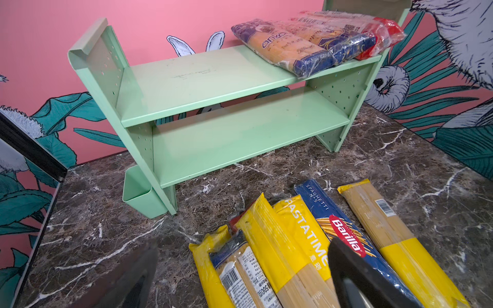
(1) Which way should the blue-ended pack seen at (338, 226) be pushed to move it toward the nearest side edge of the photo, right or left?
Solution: right
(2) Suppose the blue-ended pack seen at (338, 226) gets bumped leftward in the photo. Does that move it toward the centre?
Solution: yes
